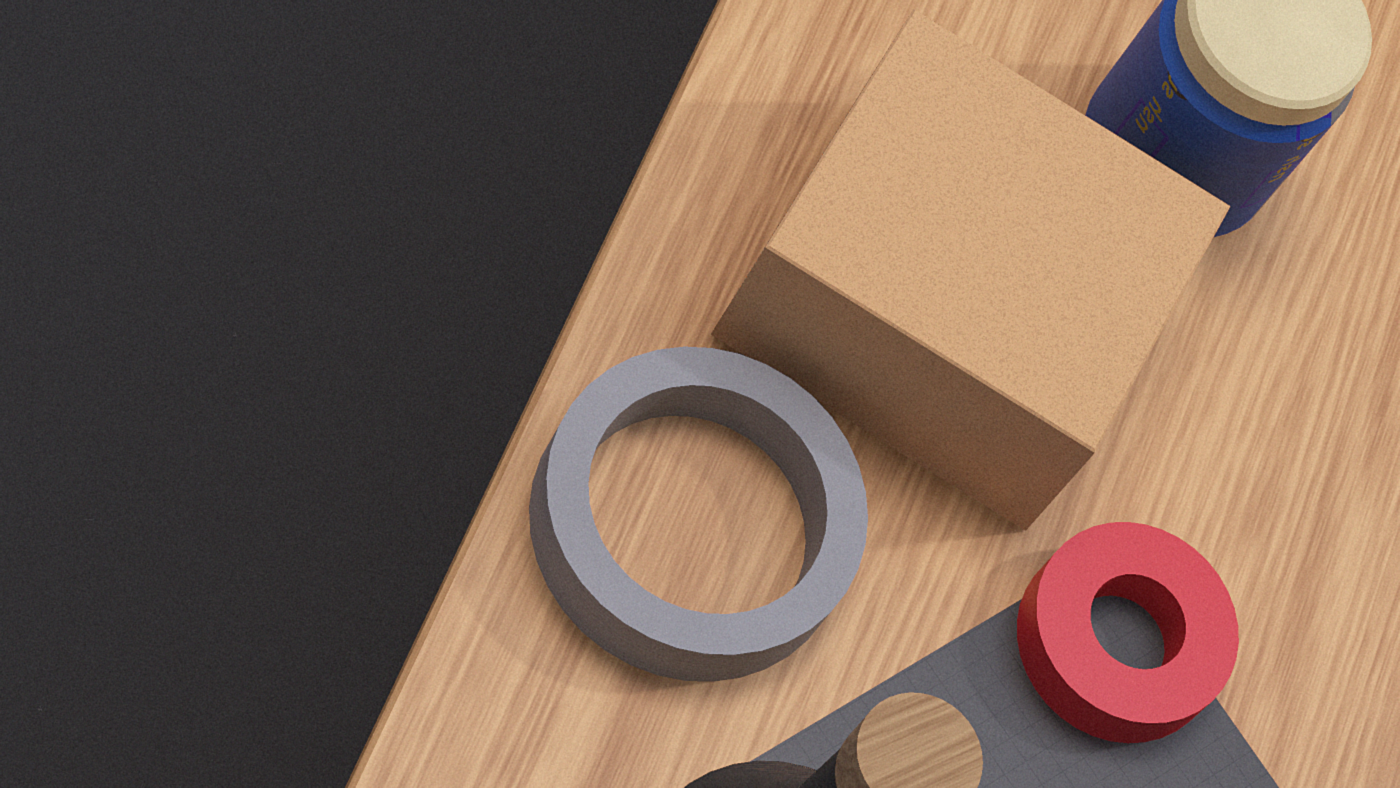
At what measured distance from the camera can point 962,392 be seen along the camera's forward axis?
125.0 centimetres

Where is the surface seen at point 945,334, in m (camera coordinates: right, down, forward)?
(0.075, -0.018, 1.242)

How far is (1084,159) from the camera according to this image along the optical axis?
1282 millimetres

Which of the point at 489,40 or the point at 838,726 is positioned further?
the point at 489,40

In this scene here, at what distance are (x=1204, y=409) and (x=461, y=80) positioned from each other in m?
0.871

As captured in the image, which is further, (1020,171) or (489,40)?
(489,40)

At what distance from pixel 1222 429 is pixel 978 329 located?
12.5cm

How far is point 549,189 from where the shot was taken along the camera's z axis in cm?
212.4

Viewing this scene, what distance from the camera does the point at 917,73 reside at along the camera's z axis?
1.278 m

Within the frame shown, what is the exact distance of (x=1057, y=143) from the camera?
1.282 m

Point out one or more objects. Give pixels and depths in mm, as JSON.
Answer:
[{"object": "jar", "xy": [1235, 90], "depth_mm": 1274}, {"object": "box", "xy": [973, 272], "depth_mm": 1254}]

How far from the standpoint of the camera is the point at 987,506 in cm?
129.6

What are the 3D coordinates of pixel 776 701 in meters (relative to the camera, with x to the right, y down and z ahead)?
(0.024, 0.095, 1.250)

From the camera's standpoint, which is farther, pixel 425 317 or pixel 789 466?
pixel 425 317

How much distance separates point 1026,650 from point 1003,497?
0.050 meters

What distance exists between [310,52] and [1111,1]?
0.808 meters

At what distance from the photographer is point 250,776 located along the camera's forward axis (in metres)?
1.949

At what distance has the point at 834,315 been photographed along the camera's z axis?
125.1cm
